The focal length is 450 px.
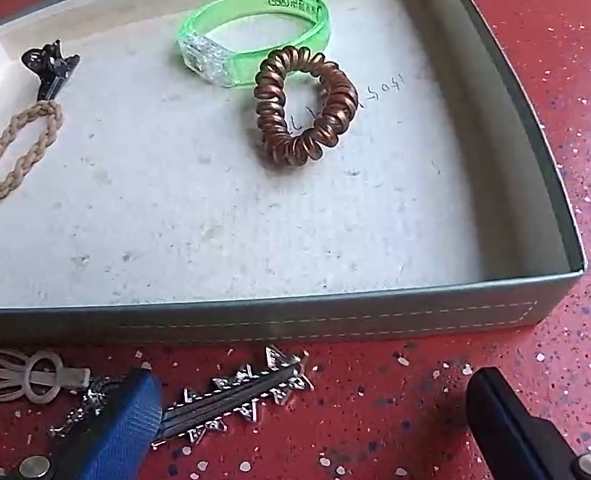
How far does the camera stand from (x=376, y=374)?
5.00 inches

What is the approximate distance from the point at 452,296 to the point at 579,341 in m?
0.062

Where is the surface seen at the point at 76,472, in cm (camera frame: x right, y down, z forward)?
(-4.3, 4.4, 7.0)

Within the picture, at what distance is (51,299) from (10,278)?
1.08 inches

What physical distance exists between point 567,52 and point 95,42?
0.277m

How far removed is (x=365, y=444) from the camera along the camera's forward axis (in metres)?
0.116

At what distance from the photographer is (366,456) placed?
0.376 ft

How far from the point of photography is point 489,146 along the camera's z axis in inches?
6.09

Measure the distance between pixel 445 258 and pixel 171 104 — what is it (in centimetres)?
13.7

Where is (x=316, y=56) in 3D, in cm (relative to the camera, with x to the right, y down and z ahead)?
(0.8, -7.7, 17.7)

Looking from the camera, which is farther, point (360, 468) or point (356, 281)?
point (356, 281)

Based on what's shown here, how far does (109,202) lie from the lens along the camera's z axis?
0.168m

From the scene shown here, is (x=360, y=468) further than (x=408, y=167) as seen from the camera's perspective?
No

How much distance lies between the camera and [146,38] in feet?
0.754

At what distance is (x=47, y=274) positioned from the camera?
155 mm

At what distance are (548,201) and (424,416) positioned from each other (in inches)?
2.85

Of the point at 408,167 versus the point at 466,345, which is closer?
the point at 466,345

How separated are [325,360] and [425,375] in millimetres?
31

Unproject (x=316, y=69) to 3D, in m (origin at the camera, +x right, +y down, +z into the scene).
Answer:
(0.008, -0.072, 0.177)

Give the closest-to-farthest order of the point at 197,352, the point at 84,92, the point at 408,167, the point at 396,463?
the point at 396,463 < the point at 197,352 < the point at 408,167 < the point at 84,92

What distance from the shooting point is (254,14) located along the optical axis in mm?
227

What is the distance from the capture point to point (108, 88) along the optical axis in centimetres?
20.9

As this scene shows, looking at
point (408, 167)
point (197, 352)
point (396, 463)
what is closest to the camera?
point (396, 463)
